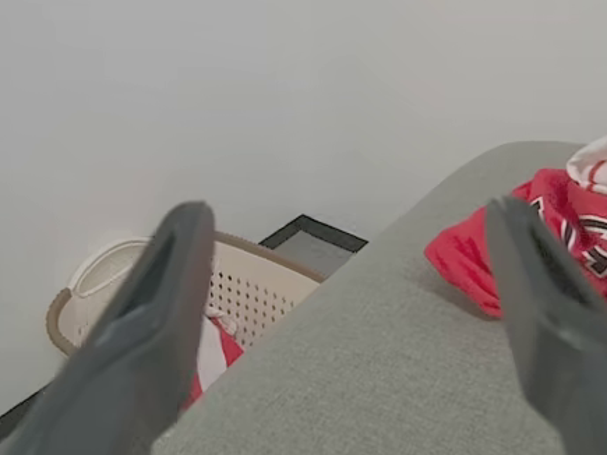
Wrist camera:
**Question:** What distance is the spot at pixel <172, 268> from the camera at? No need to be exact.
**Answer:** Looks like 91 mm.

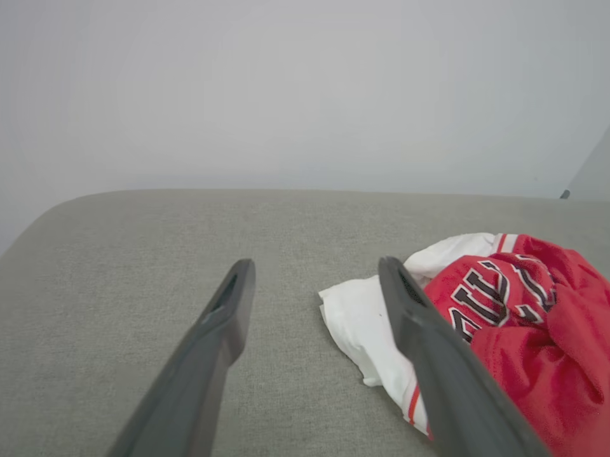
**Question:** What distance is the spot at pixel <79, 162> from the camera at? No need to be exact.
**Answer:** Looks like 547 mm.

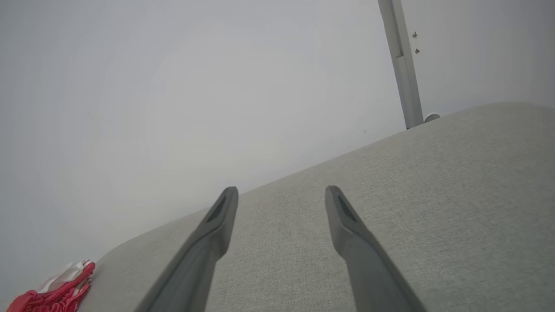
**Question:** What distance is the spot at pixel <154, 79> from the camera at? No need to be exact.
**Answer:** Looks like 529 mm.

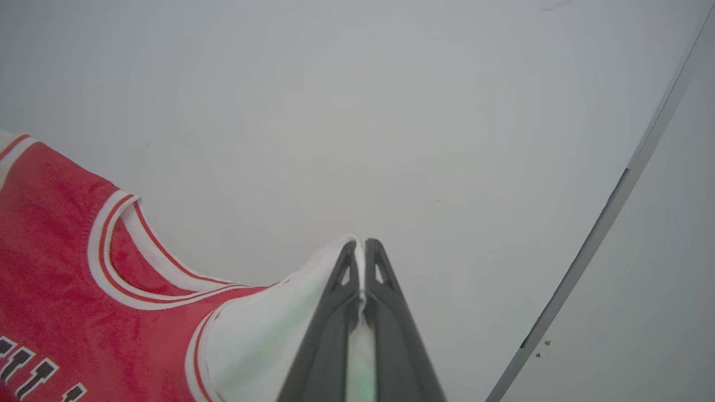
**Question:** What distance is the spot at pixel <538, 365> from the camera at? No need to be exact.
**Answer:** Looks like 534 mm.

